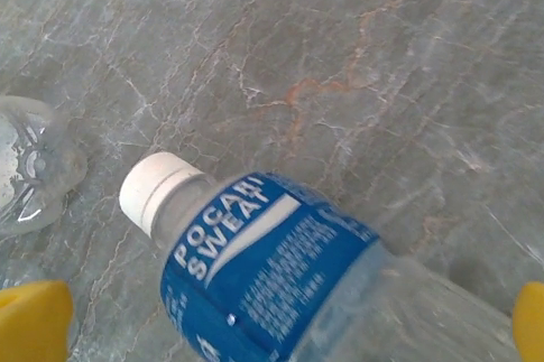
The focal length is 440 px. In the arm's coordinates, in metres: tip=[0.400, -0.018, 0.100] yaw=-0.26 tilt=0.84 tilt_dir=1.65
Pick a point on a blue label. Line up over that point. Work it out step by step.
Blue label: at (259, 259)
Going straight down, the gripper lands at: (323, 300)
Offset right in the image ≈ -0.017 m
Offset up in the image ≈ 0.011 m
Image right, in the arm's axes = (cos(yaw), sin(yaw)) = (cos(-0.26), sin(-0.26)) = (0.966, -0.257)
Image up, in the arm's axes = (-sin(yaw), cos(yaw)) = (0.257, 0.966)
Move = offset right × image right + offset up × image up = -0.017 × (0.966, -0.257) + 0.011 × (0.257, 0.966) = (-0.014, 0.015) m
New position = tip + move = (0.400, -0.018) + (-0.014, 0.015) = (0.386, -0.003) m
Distance to move = √((-0.014)² + 0.015²) = 0.021 m
Lined up to begin with (within 0.02 m)? 0.021 ≥ 0.02, so no
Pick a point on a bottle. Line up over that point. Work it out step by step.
Bottle: at (5, 159)
Going straight down, the gripper lands at: (323, 300)
Offset right in the image ≈ -0.136 m
Offset up in the image ≈ 0.054 m
Image right, in the arm's axes = (cos(yaw), sin(yaw)) = (cos(-0.26), sin(-0.26)) = (0.966, -0.257)
Image up, in the arm's axes = (-sin(yaw), cos(yaw)) = (0.257, 0.966)
Move = offset right × image right + offset up × image up = -0.136 × (0.966, -0.257) + 0.054 × (0.257, 0.966) = (-0.117, 0.087) m
New position = tip + move = (0.400, -0.018) + (-0.117, 0.087) = (0.283, 0.069) m
Distance to move = √((-0.117)² + 0.087²) = 0.146 m
Lined up to begin with (within 0.02 m)? 0.146 ≥ 0.02, so no
